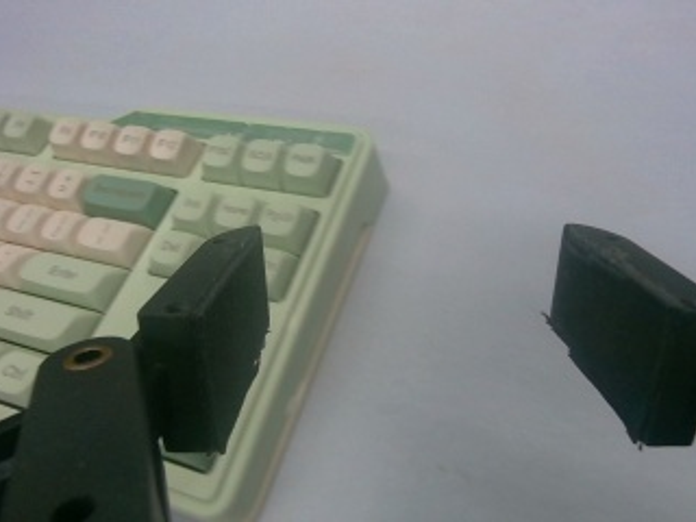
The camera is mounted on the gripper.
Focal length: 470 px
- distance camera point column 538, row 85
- 9.6 inches
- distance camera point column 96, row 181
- 8.0 inches
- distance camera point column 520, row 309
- 6.9 inches
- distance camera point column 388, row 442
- 6.2 inches
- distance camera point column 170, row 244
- 7.0 inches
